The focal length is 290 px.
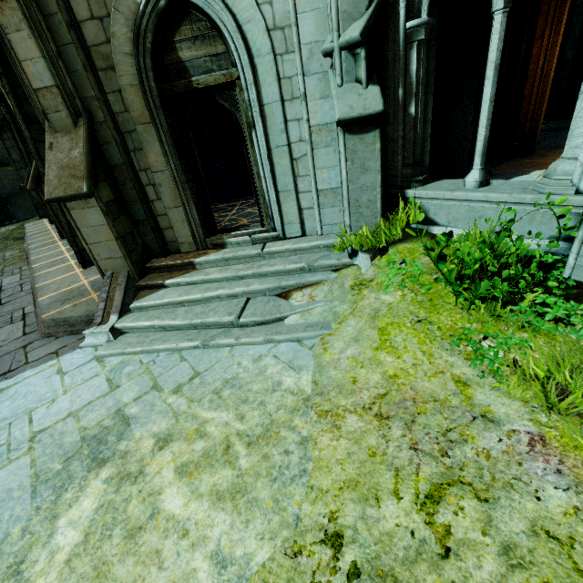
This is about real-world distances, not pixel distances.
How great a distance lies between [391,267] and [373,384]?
1.95m

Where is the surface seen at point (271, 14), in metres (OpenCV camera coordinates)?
(-0.29, -3.97, 4.18)

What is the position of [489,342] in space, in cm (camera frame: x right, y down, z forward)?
(209, 53, 308)

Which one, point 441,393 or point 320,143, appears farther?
point 320,143

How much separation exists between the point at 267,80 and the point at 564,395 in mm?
5295

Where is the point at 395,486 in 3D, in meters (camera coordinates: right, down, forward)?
(0.76, 1.42, 2.12)

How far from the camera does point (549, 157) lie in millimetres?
7348

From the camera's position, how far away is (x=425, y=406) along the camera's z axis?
2.58 metres

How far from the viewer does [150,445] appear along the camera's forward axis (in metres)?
3.11

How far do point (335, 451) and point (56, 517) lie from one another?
260 cm

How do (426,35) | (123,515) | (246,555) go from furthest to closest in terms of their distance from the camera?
(426,35)
(123,515)
(246,555)

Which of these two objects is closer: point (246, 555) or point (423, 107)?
point (246, 555)

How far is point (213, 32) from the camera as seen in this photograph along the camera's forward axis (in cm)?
440

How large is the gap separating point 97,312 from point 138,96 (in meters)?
3.74

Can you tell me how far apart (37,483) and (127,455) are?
0.89 m

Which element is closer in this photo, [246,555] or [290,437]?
[246,555]

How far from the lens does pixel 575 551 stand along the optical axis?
148cm

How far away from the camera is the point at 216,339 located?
4.42m

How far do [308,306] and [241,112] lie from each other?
344 centimetres

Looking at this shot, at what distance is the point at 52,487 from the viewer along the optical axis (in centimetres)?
288

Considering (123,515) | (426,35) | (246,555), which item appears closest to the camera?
(246,555)

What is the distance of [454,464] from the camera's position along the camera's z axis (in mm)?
2098

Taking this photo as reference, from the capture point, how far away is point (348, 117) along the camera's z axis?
4008mm
